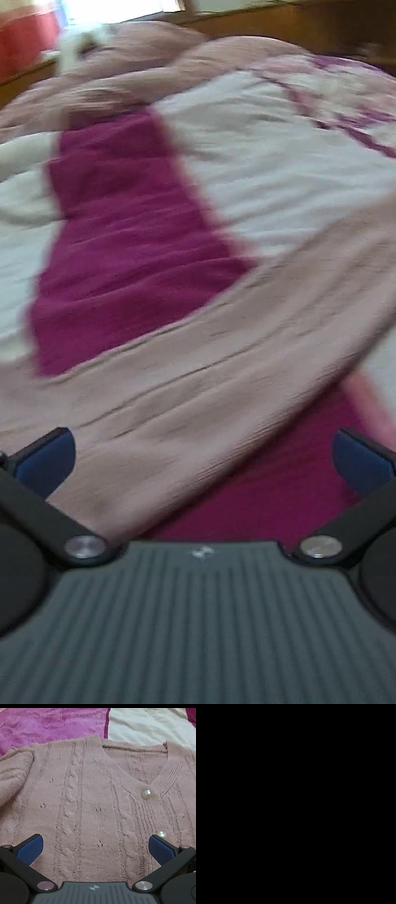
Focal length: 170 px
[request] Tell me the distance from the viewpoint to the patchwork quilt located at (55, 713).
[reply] 43.3 cm
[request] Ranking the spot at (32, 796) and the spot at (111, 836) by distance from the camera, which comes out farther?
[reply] The spot at (32, 796)
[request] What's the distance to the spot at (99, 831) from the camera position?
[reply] 18.7 cm
